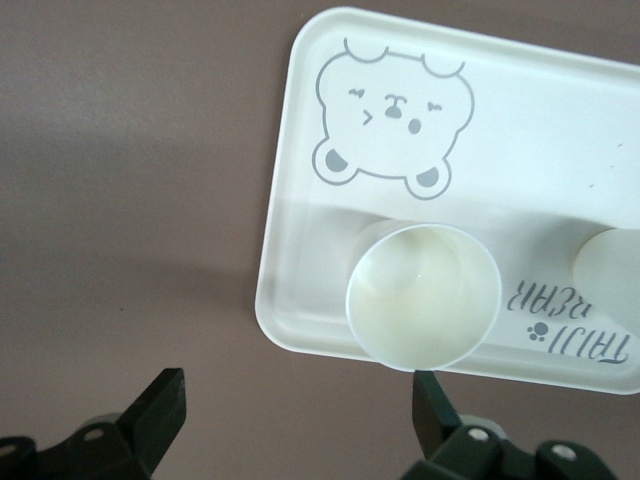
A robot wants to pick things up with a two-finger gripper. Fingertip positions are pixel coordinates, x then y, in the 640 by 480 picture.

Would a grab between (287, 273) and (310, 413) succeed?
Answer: No

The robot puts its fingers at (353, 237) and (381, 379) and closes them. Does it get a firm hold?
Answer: Yes

